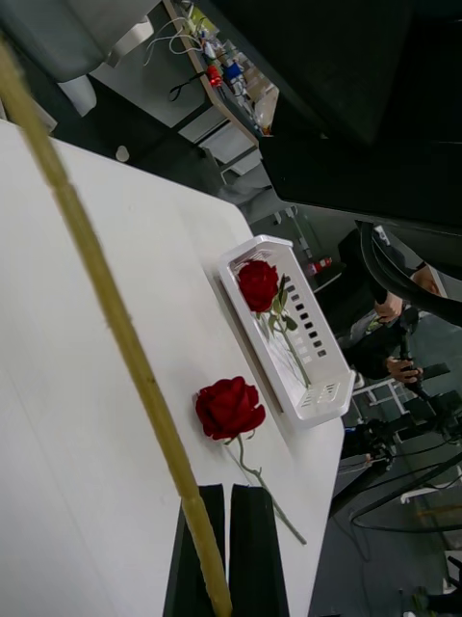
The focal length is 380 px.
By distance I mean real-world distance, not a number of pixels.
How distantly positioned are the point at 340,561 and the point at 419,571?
201.7cm

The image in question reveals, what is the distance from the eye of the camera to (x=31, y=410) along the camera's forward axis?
30.5 cm

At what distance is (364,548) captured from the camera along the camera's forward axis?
2.807 m

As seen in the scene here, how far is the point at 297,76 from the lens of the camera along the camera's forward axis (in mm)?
89

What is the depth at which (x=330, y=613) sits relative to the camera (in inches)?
79.62

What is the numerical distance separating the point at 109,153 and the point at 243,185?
2.753 feet

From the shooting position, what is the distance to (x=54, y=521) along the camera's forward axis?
0.282 meters

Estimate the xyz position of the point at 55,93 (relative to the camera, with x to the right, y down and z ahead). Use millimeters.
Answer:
(-905, -1119, 1947)

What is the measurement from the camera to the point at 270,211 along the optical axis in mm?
2645

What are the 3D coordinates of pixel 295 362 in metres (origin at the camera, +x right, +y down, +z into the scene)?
(0.158, 0.131, 0.908)

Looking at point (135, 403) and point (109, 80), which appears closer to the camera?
point (135, 403)

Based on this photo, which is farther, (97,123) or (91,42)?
(97,123)

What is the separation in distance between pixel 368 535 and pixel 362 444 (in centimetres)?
238.8

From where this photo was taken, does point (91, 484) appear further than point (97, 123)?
No

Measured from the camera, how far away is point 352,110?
0.316 ft

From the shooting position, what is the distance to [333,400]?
2.468ft

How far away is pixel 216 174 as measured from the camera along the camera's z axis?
147.65 inches

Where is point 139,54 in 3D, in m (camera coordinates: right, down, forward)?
(-0.568, -1.608, 2.363)

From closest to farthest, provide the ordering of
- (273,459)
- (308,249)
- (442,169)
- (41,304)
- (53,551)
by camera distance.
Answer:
(442,169) → (53,551) → (41,304) → (273,459) → (308,249)

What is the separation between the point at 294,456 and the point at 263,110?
2749 millimetres

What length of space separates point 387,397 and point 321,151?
195.43 inches

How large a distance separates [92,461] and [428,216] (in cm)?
33.2

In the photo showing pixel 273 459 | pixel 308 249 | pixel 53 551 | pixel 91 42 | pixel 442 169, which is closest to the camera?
pixel 442 169
